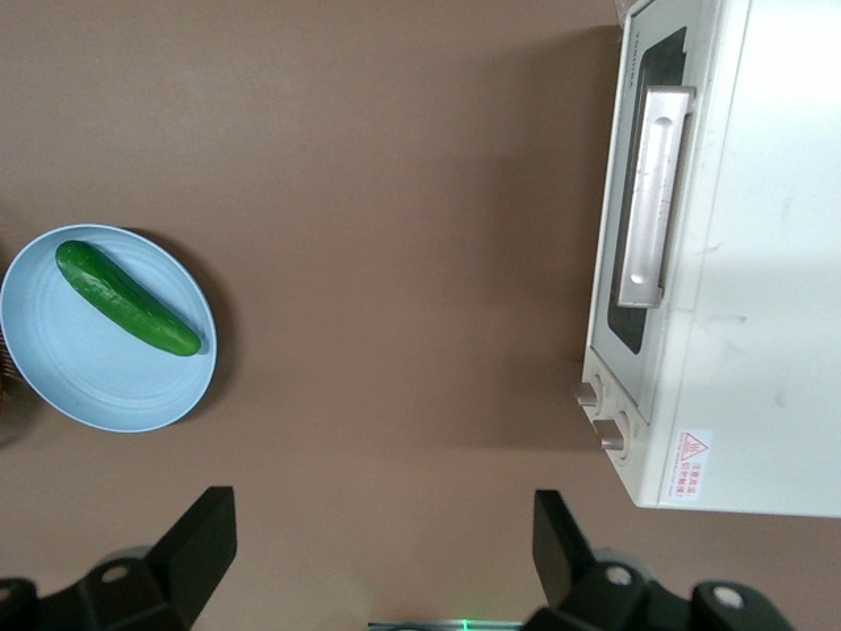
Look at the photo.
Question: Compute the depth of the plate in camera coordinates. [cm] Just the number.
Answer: 56.2

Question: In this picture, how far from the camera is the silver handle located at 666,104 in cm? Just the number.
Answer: 29.6

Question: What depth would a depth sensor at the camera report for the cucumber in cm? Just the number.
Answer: 49.9

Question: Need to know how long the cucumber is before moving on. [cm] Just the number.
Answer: 16.3

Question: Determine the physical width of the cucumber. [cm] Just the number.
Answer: 4.3

